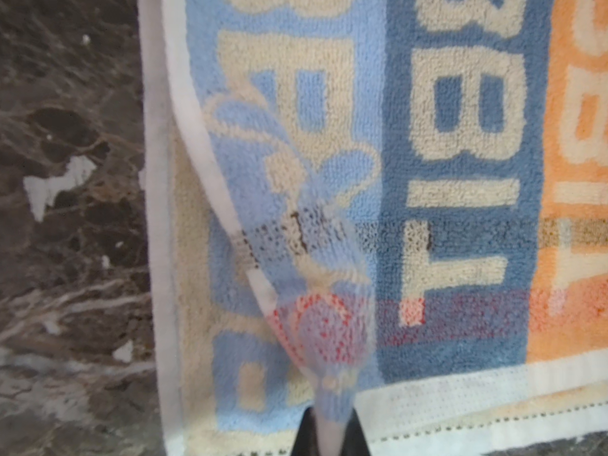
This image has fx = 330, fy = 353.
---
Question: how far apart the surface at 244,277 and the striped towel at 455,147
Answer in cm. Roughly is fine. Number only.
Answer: 8

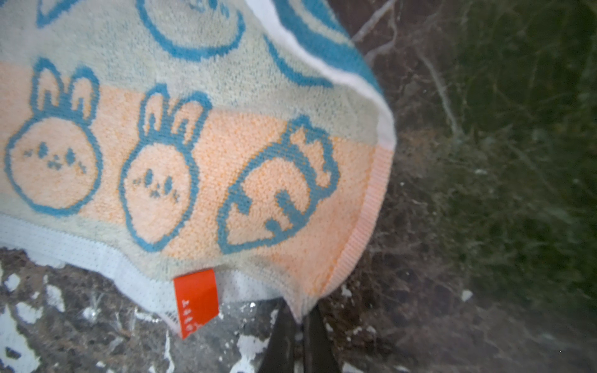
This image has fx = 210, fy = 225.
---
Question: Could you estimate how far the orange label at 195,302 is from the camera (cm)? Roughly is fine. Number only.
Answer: 9

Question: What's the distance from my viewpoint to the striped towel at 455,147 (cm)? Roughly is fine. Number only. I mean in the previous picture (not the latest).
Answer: 10

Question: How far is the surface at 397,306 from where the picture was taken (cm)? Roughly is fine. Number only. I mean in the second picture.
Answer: 9

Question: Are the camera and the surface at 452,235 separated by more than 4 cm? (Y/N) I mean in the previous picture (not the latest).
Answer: Y

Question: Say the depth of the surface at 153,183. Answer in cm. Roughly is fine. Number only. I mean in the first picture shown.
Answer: 10

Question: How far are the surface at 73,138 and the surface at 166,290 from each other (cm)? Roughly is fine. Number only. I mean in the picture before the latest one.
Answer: 5

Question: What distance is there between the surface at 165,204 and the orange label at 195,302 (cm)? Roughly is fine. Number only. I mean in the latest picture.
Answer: 4

